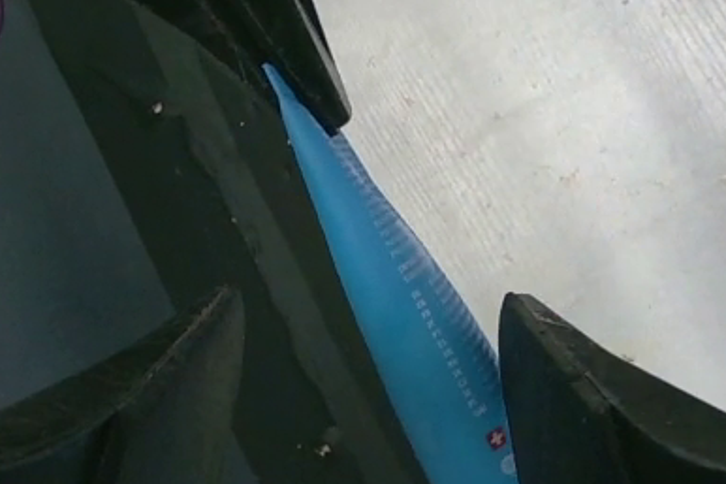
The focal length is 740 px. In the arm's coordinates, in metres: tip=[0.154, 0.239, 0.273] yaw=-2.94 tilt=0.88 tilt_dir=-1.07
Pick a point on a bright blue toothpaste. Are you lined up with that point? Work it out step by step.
Bright blue toothpaste: at (437, 364)
Spot straight below the gripper: (541, 231)
Gap right in the image ~ 0.017 m, ignoring height (the point only appears left of the landing spot because of the viewpoint)
Gap up in the image ~ -0.008 m
Image right, in the arm's axes = (cos(yaw), sin(yaw)) = (cos(-2.94), sin(-2.94)) = (-0.980, -0.200)
Image up, in the arm's axes = (-sin(yaw), cos(yaw)) = (0.200, -0.980)
Move = gap right * image right + gap up * image up = 0.017 * (-0.980, -0.200) + (-0.008) * (0.200, -0.980) = (-0.018, 0.004) m
Target = tip + move = (0.154, 0.239) + (-0.018, 0.004) = (0.136, 0.243) m
Distance to move = sqrt((-0.018)**2 + 0.004**2) = 0.018 m
Lined up (within 0.02 m)? 0.018 < 0.02, so yes
